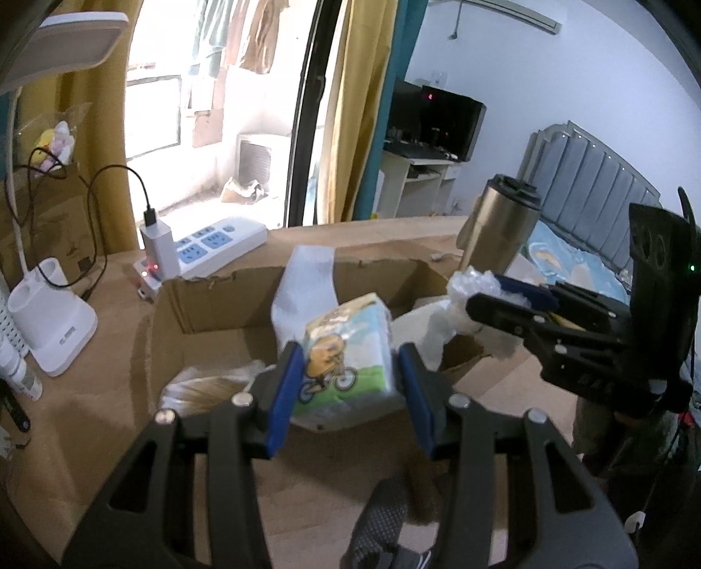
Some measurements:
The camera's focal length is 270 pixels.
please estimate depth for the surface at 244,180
2226 millimetres
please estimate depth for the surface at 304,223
1389 millimetres
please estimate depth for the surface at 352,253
390 millimetres
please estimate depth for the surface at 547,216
1596 millimetres
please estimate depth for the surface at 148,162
1487 millimetres
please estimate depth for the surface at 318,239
404 millimetres
